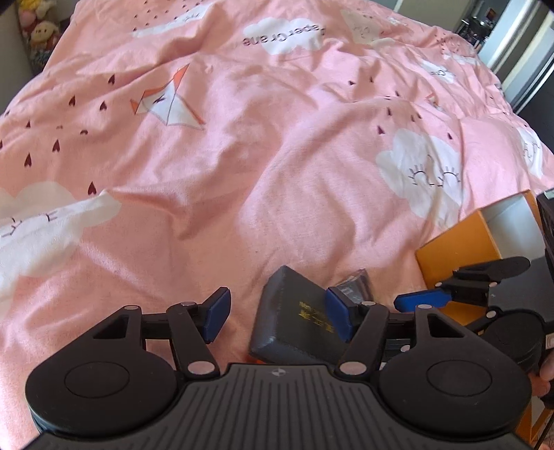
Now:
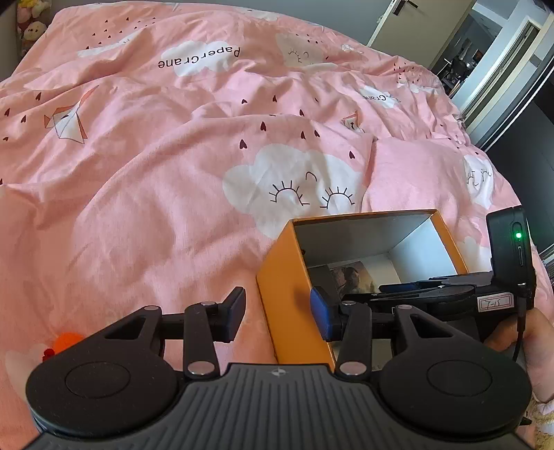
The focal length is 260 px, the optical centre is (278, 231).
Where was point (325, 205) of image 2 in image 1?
[441, 184]
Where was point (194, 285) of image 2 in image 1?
[382, 272]
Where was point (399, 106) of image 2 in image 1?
[456, 80]
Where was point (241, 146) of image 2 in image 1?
[379, 131]
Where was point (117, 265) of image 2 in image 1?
[314, 265]
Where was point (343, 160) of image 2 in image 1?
[445, 141]
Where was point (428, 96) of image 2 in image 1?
[474, 68]
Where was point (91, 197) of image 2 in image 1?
[247, 191]
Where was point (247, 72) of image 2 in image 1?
[339, 52]
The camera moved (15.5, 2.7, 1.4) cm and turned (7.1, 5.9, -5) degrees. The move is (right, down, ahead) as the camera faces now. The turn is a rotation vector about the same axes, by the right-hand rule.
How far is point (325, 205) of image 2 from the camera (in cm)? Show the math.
Match in image 1: (441, 184)
Lens distortion: too large to triangulate
Depth by eye ≈ 35.6 cm
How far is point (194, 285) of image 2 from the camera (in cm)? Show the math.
Match in image 1: (382, 272)
Lens distortion: too large to triangulate
Depth by eye ≈ 23.4 cm
